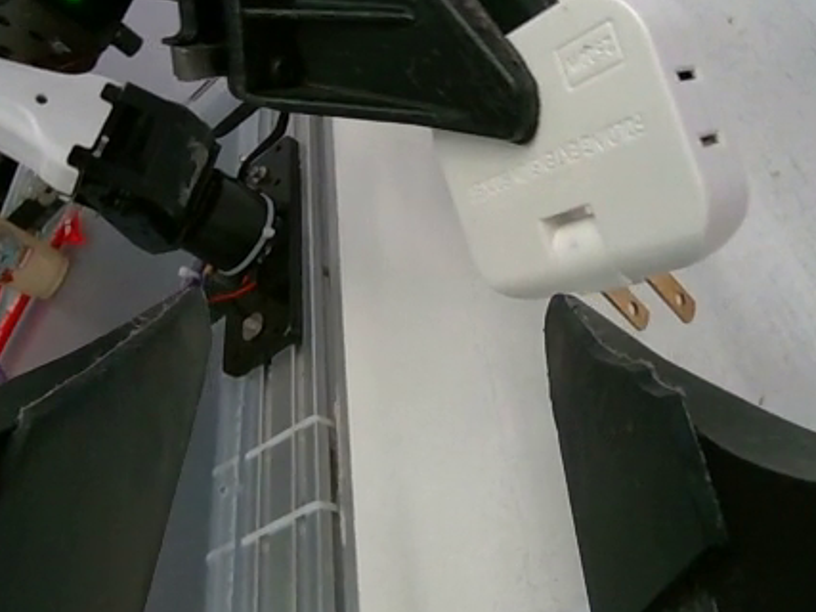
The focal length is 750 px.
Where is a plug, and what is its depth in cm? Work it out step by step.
Location: (625, 190)
Edge pixels: (539, 16), (632, 283)
Apparent size = sqrt((632 - 539)^2 + (283 - 16)^2) = 283 px
True size ≈ 5.7 cm
Depth = focal length * true size / apparent size = 750 * 5.7 / 283 = 15.1 cm
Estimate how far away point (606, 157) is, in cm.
14.6
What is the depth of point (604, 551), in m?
0.108
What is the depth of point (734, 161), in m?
0.140
